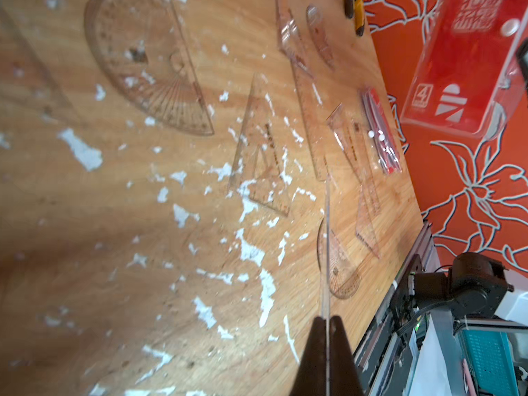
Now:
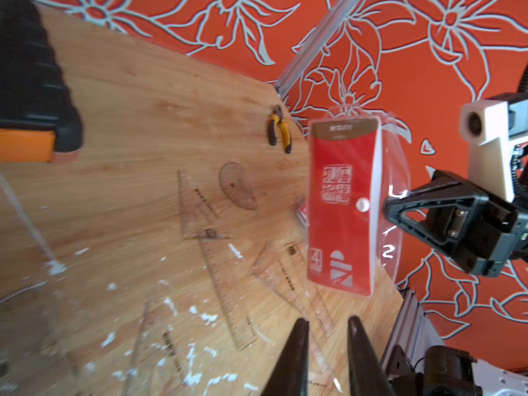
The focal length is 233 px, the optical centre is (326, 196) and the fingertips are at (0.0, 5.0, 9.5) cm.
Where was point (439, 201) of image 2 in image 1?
out of view
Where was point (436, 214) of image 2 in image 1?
out of view
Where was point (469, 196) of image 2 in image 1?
out of view
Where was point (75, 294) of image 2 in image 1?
[195, 31]
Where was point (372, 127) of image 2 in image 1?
out of view
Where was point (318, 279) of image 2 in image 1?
[419, 115]
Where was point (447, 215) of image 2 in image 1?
out of view
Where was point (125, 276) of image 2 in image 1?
[235, 48]
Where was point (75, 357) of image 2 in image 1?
[200, 92]
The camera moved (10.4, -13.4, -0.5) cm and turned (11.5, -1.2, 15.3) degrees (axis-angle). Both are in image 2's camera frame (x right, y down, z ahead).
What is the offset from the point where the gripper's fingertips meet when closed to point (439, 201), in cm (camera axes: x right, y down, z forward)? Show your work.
In image 1: out of view, so can't triangulate
Estimated depth ≈ 21.5 cm
Right of the camera = (x - centre x) * depth / focal length = (439 - 326) * 21.5 / 233 = 10.4 cm
Down from the camera = (y - centre y) * depth / focal length = (201 - 196) * 21.5 / 233 = 0.5 cm
Offset = (right, down, depth) - fingertips = (10.4, 0.5, 21.5) - (0.0, 5.0, 9.5) = (10.4, -4.5, 12.0) cm
Between the fingers? no
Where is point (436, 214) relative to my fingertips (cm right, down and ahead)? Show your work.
In image 1: out of view, so can't triangulate
Estimated depth ≈ 23.4 cm
Right of the camera = (x - centre x) * depth / focal length = (436 - 326) * 23.4 / 233 = 11.0 cm
Down from the camera = (y - centre y) * depth / focal length = (214 - 196) * 23.4 / 233 = 1.8 cm
Offset = (right, down, depth) - fingertips = (11.0, 1.8, 23.4) - (0.0, 5.0, 9.5) = (11.0, -3.2, 13.9) cm
Between the fingers? no
